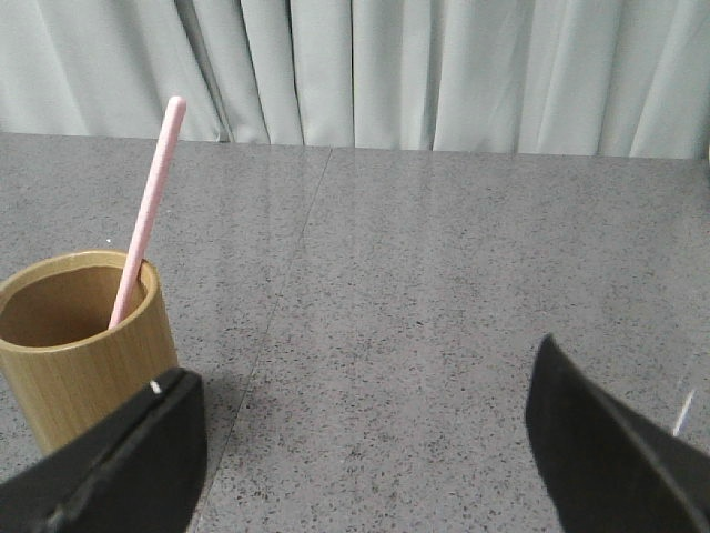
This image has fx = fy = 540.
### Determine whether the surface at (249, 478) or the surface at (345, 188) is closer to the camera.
surface at (249, 478)

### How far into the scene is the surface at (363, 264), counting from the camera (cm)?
52.4

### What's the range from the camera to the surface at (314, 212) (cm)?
60.9

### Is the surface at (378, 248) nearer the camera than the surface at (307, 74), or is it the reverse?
surface at (378, 248)

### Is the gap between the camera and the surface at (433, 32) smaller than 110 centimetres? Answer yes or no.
Yes.

